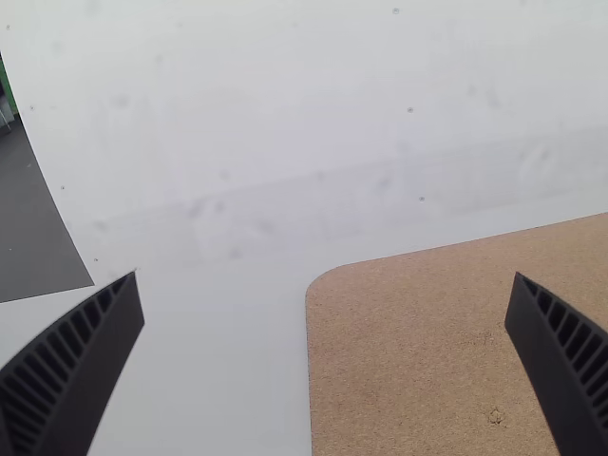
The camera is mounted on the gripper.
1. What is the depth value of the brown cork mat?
36.5 centimetres
